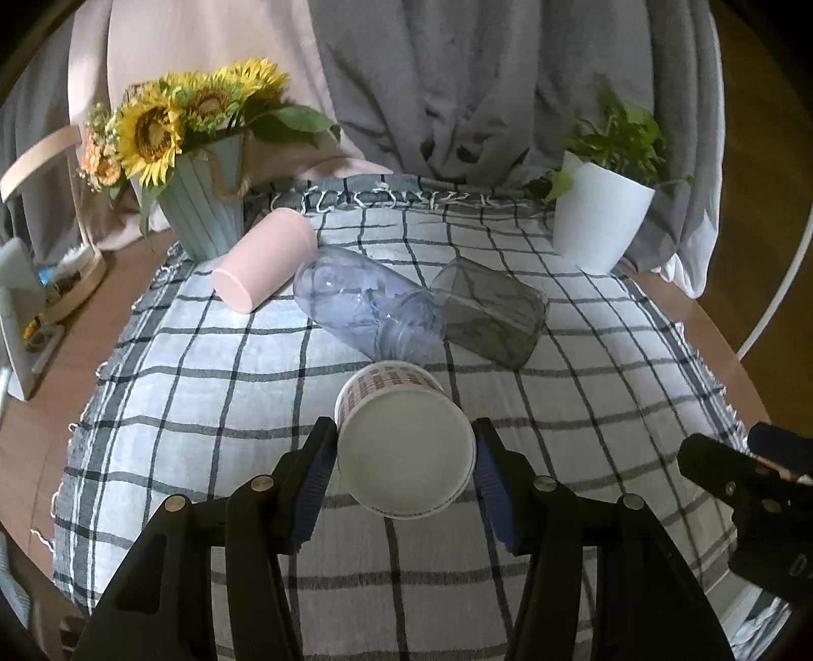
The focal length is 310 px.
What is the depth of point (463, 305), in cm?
23.7
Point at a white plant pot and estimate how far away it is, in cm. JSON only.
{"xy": [599, 216], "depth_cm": 31.9}
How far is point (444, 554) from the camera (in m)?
0.153
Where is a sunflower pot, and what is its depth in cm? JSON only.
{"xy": [201, 198], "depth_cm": 29.0}
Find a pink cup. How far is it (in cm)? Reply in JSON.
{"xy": [267, 258], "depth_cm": 27.1}
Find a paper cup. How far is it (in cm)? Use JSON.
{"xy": [407, 453], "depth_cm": 9.5}
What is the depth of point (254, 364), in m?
0.243
